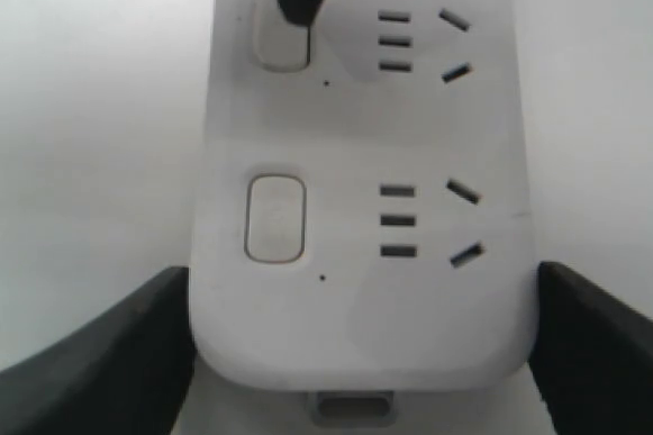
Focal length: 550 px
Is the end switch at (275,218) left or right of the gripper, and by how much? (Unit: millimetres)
About 17 mm to the left, I think.
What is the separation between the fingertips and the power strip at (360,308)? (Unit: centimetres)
1.7 cm, roughly.
